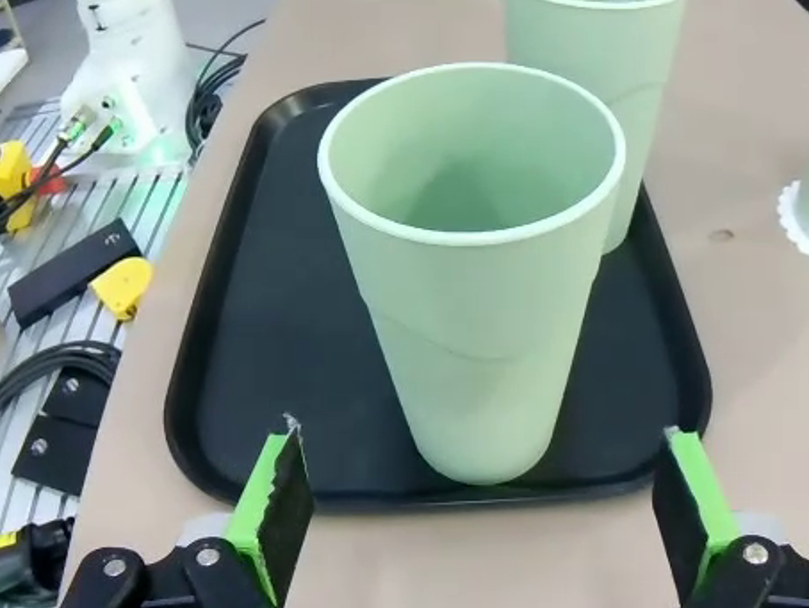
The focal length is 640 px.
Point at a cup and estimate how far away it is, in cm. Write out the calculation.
Location: (473, 173)
Opposite edges: (440, 66), (559, 410)
Apparent size = √((559 - 440)² + (410 - 66)²) = 364 px
Physical size ≈ 13.2 cm
Distance from the camera = focal length · physical size / apparent size = 640 · 13.2 / 364 = 23.2 cm
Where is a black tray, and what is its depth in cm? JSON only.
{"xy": [278, 341], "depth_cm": 33.0}
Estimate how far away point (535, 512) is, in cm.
26.3
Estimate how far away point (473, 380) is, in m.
0.202
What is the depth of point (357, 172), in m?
0.198
